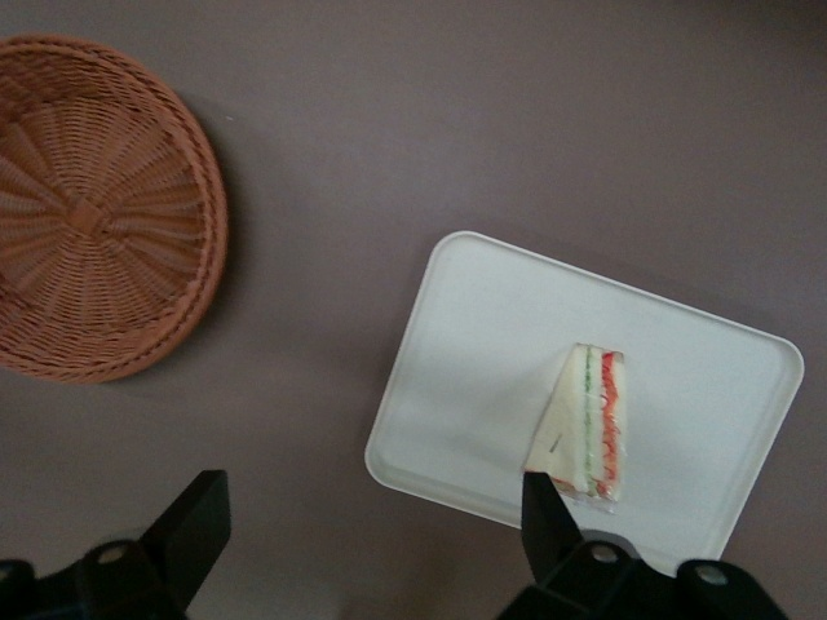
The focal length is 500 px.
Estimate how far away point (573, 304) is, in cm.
48.0
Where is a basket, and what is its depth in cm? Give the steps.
Position in the image: (91, 207)
Edge pixels: (114, 51), (114, 379)
Size in the image = 379 - 51 = 328 px
True size ≈ 27.4 cm
Distance = focal length * true size / size in the image = 500 * 27.4 / 328 = 41.8 cm
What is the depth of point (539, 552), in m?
0.13
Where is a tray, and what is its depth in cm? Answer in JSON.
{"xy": [478, 349], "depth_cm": 48.8}
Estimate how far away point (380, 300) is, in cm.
48.5
